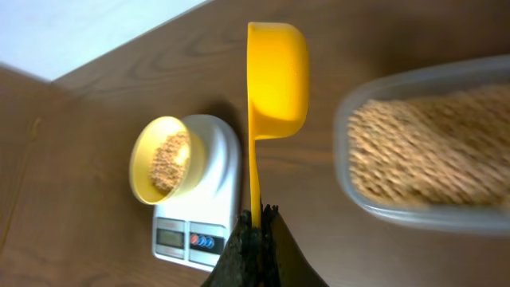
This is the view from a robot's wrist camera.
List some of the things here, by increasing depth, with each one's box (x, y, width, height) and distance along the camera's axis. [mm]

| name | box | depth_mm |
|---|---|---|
| clear plastic container | [333, 55, 177, 179] | 203 |
| white digital scale | [152, 115, 89, 157] | 366 |
| yellow cup | [129, 116, 77, 89] | 379 |

